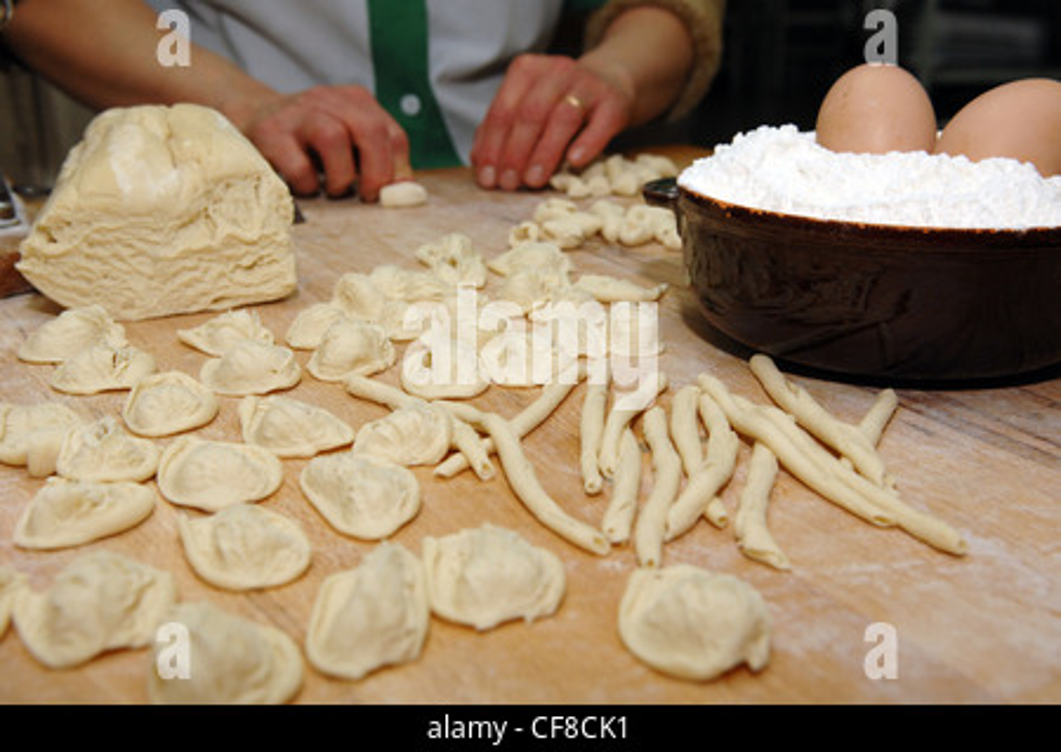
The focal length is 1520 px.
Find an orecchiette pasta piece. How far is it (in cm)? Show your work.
Location: (93, 609)
Opposite edges: (20, 635), (173, 581)
Apparent span = √((173 − 20)² + (635 − 581)²) = 162 px
True span ≈ 4.6 cm
Distance from the camera = focal length × true span / apparent span = 1520 × 4.6 / 162 = 43.2 cm
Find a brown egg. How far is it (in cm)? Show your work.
Location: (878, 111)
Opposite edges: (819, 111), (934, 111)
Apparent span = 934 − 819 = 115 px
True span ≈ 4.3 cm
Distance from the camera = focal length × true span / apparent span = 1520 × 4.3 / 115 = 56.8 cm
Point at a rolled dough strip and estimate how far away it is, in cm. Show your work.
Location: (831, 470)
Opposite edges: (699, 383), (960, 555)
Apparent span = √((960 − 699)² + (555 − 383)²) = 313 px
True span ≈ 10.3 cm
Distance from the camera = focal length × true span / apparent span = 1520 × 10.3 / 313 = 50.0 cm
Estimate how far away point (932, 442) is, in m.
0.53
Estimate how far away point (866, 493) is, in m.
0.49
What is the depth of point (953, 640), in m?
0.44
